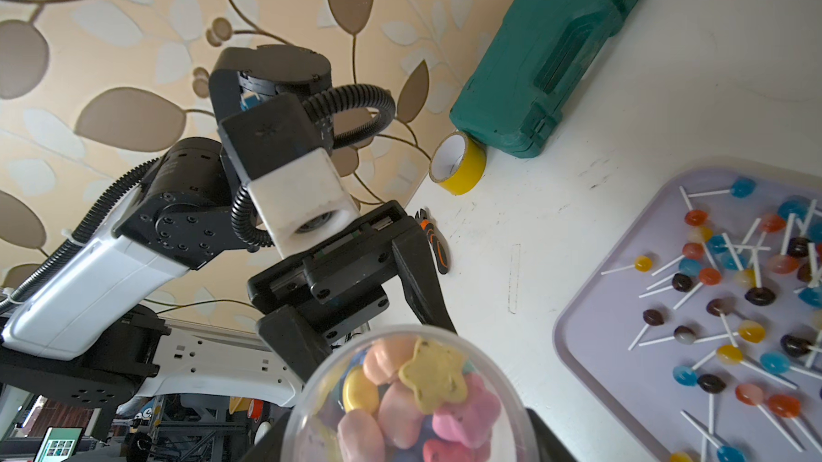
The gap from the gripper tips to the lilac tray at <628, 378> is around 29.0 centimetres.
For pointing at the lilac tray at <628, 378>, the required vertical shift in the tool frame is down.
